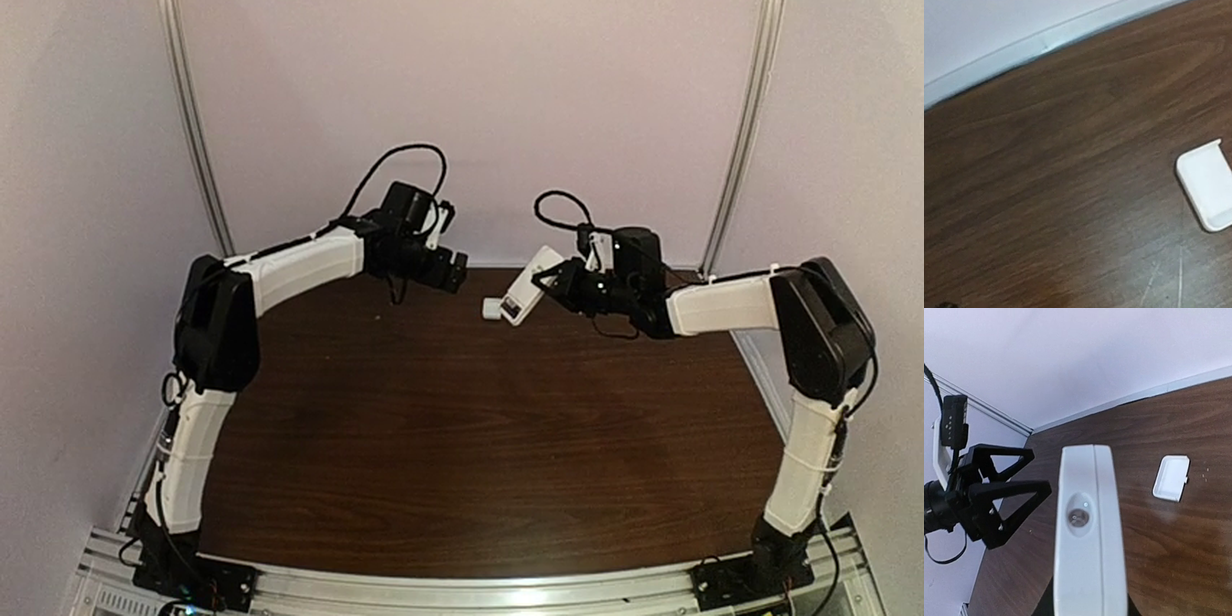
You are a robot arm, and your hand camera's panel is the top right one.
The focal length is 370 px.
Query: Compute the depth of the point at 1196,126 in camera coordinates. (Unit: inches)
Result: 10.0 in
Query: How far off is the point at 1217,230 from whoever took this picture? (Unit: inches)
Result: 8.8 in
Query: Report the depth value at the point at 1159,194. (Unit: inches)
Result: 9.4 in
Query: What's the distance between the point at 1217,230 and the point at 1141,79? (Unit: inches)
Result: 4.9 in
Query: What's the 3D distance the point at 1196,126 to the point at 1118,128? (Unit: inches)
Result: 2.2 in
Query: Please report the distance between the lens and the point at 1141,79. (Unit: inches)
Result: 10.7 in
